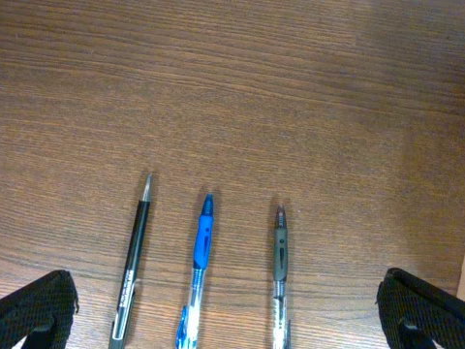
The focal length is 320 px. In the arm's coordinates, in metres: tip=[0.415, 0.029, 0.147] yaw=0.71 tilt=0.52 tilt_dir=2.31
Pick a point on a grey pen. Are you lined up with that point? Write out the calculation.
Grey pen: at (127, 291)
Spot straight below the gripper: (234, 229)
Gap right in the image ~ -0.082 m
Gap up in the image ~ -0.048 m
Image right, in the arm's axes = (cos(yaw), sin(yaw)) = (cos(0.71), sin(0.71)) = (0.758, 0.652)
Image up, in the arm's axes = (-sin(yaw), cos(yaw)) = (-0.652, 0.758)
Move = gap right * image right + gap up * image up = -0.082 * (0.758, 0.652) + (-0.048) * (-0.652, 0.758) = (-0.031, -0.090) m
Goal = tip + move = (0.415, 0.029) + (-0.031, -0.090) = (0.384, -0.061) m
Length of the move = sqrt((-0.031)**2 + (-0.090)**2) = 0.095 m
Lined up (within 0.02 m)? 0.095 >= 0.02, so no
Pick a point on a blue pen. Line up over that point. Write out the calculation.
Blue pen: at (189, 320)
Spot straight below the gripper: (234, 229)
Gap right in the image ~ -0.034 m
Gap up in the image ~ -0.071 m
Image right, in the arm's axes = (cos(yaw), sin(yaw)) = (cos(0.71), sin(0.71)) = (0.758, 0.652)
Image up, in the arm's axes = (-sin(yaw), cos(yaw)) = (-0.652, 0.758)
Move = gap right * image right + gap up * image up = -0.034 * (0.758, 0.652) + (-0.071) * (-0.652, 0.758) = (0.021, -0.076) m
Goal = tip + move = (0.415, 0.029) + (0.021, -0.076) = (0.436, -0.047) m
Length of the move = sqrt(0.021**2 + (-0.076)**2) = 0.079 m
Lined up to begin with (within 0.02 m)? 0.079 >= 0.02, so no
